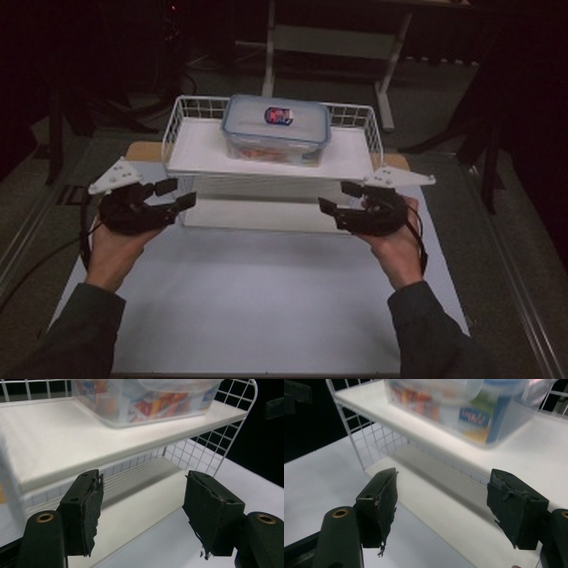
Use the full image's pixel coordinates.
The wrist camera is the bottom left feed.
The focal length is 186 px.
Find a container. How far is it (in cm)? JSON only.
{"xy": [146, 397], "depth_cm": 19.8}
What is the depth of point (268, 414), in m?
0.27
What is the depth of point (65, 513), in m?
0.07
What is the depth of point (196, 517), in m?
0.09
